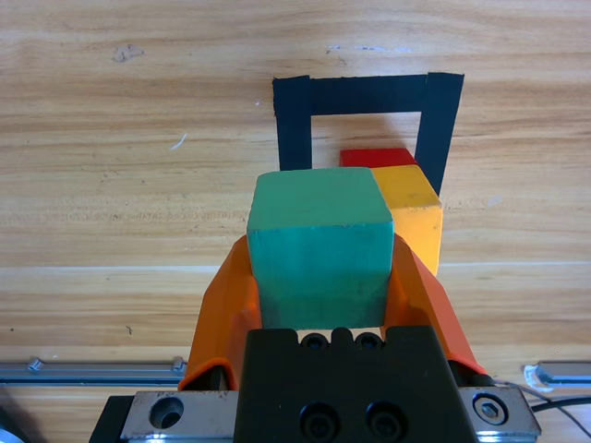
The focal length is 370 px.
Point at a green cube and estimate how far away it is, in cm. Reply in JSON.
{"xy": [319, 245], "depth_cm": 10.7}
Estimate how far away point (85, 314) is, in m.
0.30
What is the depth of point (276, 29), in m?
0.18
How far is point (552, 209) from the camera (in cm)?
23.6
